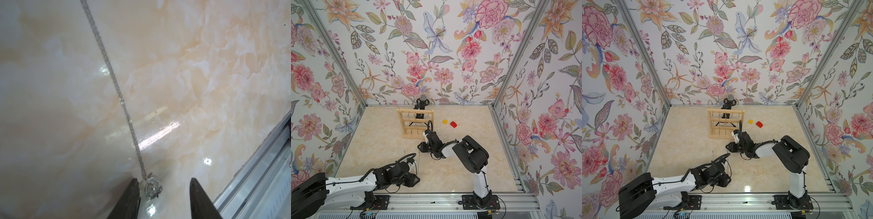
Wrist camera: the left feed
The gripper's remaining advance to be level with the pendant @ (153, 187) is 6 mm.
